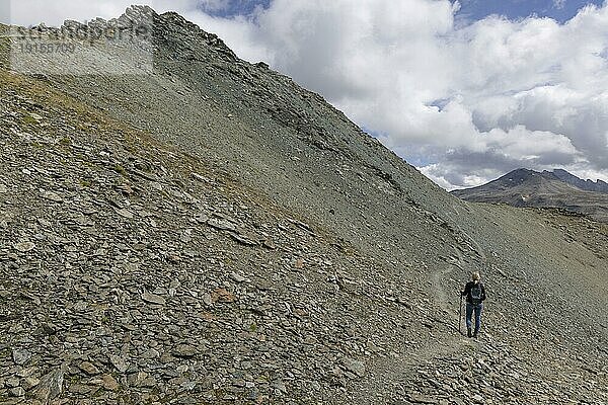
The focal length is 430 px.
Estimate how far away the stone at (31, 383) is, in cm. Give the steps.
Edge pixels: (21, 383), (39, 383)
Physical size ≈ 32.8 cm
Size in the image = 39 - 21 = 18 px
Distance = focal length × physical size / size in the image = 430 × 32.8 / 18 = 783.6 cm
